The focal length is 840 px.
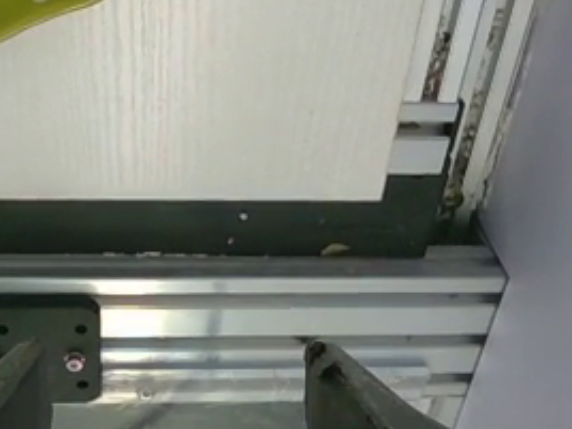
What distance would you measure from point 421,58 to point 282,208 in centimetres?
9.8

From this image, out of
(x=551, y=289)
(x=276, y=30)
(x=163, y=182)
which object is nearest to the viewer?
(x=276, y=30)

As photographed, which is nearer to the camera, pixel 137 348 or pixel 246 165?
pixel 246 165

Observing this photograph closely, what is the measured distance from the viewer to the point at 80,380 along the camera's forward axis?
44.0 centimetres

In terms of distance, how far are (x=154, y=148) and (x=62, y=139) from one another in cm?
4.2

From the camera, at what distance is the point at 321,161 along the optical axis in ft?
1.306

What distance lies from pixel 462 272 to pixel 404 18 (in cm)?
15.3

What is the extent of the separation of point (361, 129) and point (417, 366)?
0.162 metres

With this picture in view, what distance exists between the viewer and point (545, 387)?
0.427 metres

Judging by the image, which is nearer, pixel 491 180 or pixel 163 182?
pixel 163 182

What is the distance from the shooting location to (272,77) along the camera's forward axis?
37.0cm

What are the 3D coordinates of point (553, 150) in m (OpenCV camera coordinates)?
(0.126, -0.030, 0.416)

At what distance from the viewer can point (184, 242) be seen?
1.407 feet

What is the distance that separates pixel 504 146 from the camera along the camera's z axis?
18.04 inches

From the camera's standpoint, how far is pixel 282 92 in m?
0.375

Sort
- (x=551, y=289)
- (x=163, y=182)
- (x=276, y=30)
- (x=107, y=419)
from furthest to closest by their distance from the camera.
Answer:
(x=107, y=419), (x=551, y=289), (x=163, y=182), (x=276, y=30)

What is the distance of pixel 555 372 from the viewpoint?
41.6 cm

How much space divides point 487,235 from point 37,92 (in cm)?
26.0

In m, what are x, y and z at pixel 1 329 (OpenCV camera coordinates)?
(-0.147, 0.059, 0.413)

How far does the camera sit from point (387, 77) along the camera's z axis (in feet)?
1.246

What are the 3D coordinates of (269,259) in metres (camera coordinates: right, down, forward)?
(-0.009, 0.024, 0.441)

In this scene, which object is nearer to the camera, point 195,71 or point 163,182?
point 195,71

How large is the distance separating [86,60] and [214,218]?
4.31 inches
